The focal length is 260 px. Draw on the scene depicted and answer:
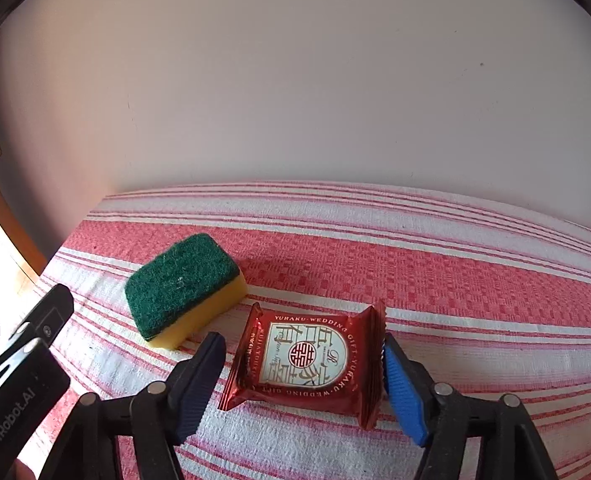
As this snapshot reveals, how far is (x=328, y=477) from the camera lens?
0.240ft

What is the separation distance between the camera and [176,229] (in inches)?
8.10

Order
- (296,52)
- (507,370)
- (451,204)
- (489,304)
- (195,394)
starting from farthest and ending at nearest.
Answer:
(451,204) → (296,52) → (489,304) → (507,370) → (195,394)

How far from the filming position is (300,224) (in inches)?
7.61

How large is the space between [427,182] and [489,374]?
7.22 inches

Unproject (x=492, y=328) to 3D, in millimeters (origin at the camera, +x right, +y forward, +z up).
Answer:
(118, 114, -49)

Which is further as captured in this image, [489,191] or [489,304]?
[489,191]

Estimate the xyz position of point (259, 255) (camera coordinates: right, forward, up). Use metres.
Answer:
(-0.025, 0.174, -0.010)

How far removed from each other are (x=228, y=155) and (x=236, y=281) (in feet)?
0.551

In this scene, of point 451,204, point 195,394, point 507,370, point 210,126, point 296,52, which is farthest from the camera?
point 210,126

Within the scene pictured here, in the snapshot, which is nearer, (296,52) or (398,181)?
(296,52)

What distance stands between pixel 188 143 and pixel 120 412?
25.6 cm

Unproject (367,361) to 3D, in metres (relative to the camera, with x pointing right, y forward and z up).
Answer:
(0.028, 0.091, -0.047)

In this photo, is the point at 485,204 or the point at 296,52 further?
the point at 485,204

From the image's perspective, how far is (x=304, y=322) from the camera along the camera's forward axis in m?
0.103

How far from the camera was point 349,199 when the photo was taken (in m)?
0.212

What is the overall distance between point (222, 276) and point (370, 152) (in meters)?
0.173

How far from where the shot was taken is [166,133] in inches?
9.47

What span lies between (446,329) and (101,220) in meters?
0.348

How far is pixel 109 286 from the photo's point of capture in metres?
0.166

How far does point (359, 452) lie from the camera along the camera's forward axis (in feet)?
0.265

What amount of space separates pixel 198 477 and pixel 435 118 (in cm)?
29.1

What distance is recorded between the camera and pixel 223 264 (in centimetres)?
12.9
